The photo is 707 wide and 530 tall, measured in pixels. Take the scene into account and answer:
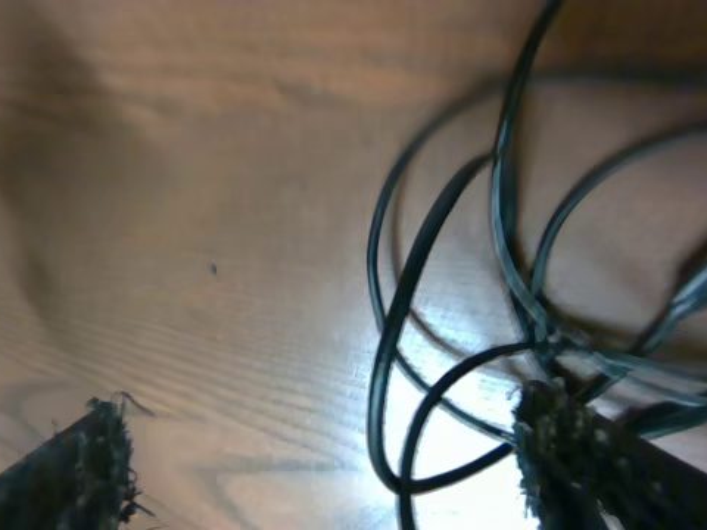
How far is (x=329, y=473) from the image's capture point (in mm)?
251

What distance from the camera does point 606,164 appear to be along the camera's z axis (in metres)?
0.18

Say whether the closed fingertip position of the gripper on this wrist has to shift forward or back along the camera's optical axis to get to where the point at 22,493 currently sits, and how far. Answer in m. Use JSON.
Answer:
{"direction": "back", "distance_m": 0.032}

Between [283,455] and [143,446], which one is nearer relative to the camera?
[283,455]

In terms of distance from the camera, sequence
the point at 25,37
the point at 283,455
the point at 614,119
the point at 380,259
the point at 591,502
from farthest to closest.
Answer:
the point at 25,37, the point at 283,455, the point at 380,259, the point at 614,119, the point at 591,502

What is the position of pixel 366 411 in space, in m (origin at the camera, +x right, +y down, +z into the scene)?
(0.006, 0.072, 0.237)

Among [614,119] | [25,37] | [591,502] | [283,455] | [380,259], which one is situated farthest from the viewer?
[25,37]

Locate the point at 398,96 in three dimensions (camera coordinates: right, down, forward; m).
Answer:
(0.019, -0.072, 0.205)

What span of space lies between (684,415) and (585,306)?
0.166 ft

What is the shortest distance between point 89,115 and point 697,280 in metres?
0.31

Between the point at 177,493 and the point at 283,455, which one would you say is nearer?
the point at 283,455

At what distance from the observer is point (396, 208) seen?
0.21 m

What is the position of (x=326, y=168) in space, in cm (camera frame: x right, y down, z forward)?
(-1.3, -4.5, 22.3)

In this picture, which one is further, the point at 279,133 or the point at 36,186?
the point at 36,186

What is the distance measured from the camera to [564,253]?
192 mm

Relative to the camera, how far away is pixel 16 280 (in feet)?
1.09

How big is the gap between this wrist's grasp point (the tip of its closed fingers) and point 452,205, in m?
0.14

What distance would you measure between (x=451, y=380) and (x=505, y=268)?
0.06 m

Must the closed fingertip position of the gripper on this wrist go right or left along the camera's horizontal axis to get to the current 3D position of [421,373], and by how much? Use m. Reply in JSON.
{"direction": "right", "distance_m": 0.040}

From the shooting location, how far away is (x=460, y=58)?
19.4 cm

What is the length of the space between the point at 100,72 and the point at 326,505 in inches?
10.94

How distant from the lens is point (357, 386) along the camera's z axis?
237 millimetres

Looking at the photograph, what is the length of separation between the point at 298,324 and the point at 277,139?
93 millimetres

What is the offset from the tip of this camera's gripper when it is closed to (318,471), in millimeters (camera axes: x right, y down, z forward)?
(-9, 76, 159)

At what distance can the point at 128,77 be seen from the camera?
0.852 ft

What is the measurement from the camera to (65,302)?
1.030 feet

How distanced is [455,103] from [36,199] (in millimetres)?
284
